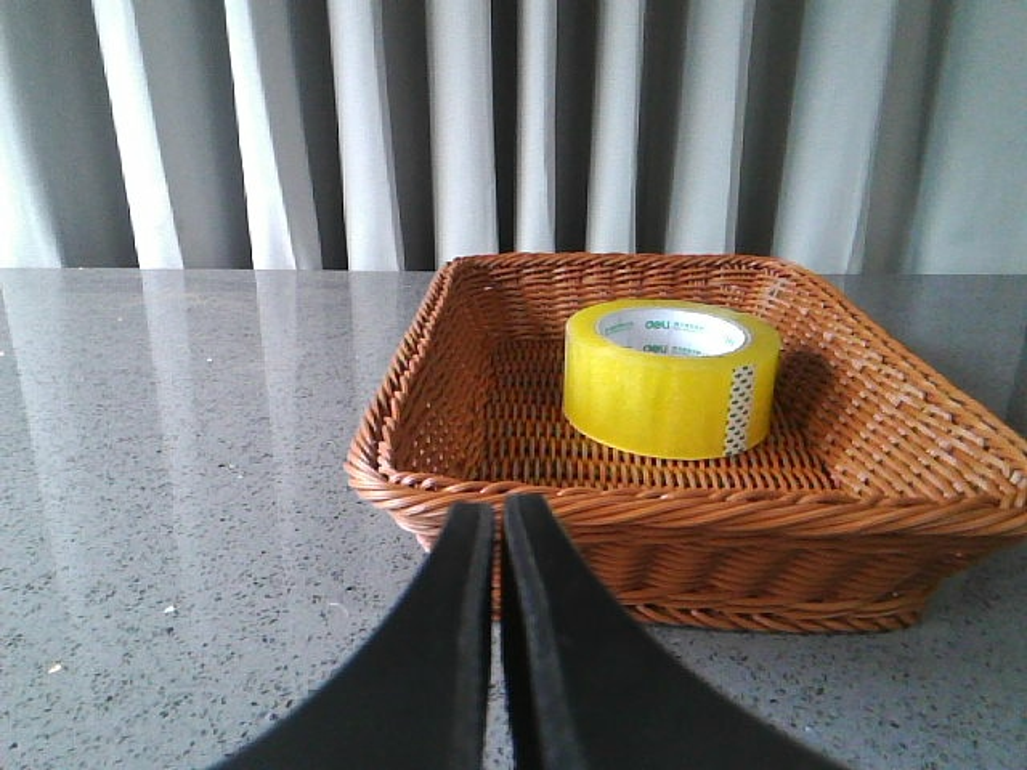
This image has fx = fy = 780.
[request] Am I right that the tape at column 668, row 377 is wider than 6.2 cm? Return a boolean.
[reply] true
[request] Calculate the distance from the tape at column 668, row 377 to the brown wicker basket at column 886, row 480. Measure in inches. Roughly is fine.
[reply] 4 in
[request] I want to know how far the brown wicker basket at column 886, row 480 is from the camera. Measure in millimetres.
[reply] 338 mm
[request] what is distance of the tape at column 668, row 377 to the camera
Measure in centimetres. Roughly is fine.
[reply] 37 cm
